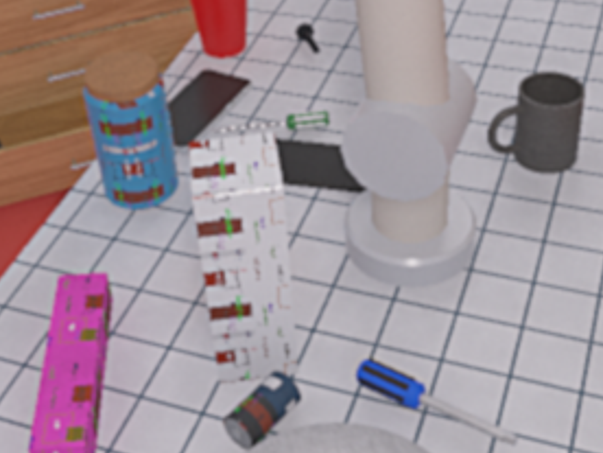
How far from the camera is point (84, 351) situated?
918 millimetres

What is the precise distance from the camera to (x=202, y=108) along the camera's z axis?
1235 millimetres

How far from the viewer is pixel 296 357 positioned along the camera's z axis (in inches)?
36.37

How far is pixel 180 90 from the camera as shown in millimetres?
1265

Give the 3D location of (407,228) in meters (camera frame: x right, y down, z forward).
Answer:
(0.097, 0.001, 0.992)

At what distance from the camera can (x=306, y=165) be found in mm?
1144

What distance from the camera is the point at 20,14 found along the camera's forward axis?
237.3cm

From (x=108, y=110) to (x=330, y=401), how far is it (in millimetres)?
352

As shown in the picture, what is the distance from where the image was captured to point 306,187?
1126mm

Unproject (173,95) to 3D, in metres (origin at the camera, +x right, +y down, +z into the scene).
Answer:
(-0.154, -0.158, 1.273)

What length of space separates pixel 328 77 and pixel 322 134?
0.379ft

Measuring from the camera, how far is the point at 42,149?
245.8 cm
